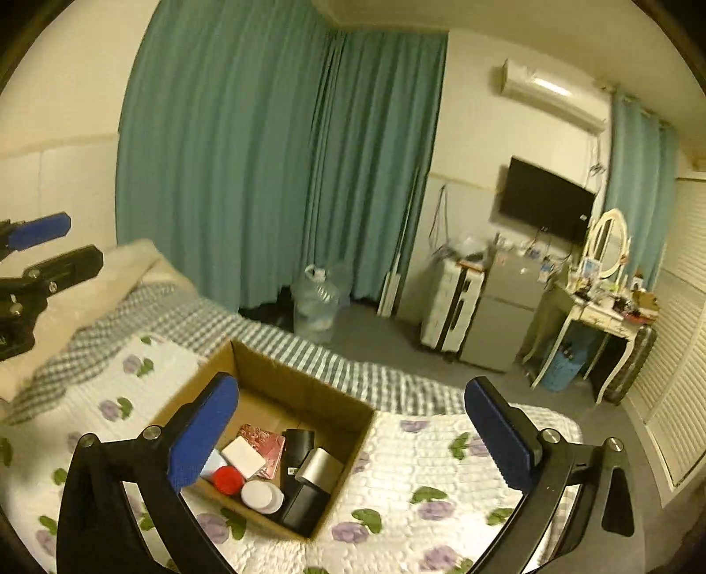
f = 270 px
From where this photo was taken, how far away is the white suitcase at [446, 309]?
Somewhere near 162.5cm.

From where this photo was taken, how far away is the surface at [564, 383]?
Somewhere near 141.5cm.

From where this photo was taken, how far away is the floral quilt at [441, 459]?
Somewhere near 33.4cm.

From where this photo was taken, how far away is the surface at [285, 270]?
Somewhere near 212.5cm.

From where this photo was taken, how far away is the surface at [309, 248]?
Somewhere near 225.6cm.

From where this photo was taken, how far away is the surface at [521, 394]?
Somewhere near 147.7cm.

